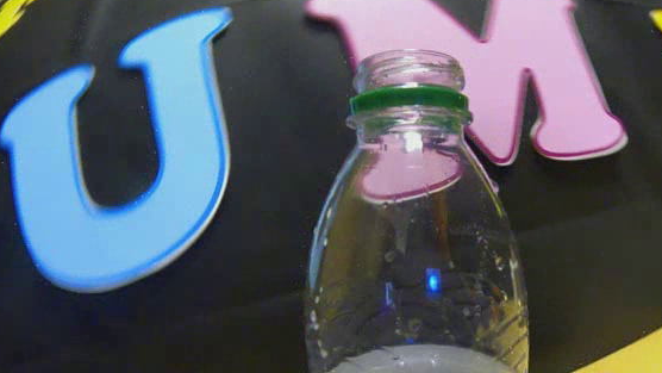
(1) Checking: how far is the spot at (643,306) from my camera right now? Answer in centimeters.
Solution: Close to 37.4 cm.
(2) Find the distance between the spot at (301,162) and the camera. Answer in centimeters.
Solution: It's about 41.3 cm away.
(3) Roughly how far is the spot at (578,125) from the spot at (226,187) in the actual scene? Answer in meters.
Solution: Roughly 0.430 m in a straight line.
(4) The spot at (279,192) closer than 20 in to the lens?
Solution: Yes
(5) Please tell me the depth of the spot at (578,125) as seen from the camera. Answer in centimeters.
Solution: Looks like 41.2 cm.
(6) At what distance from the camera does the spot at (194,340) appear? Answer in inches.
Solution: Depth: 15.8 in.
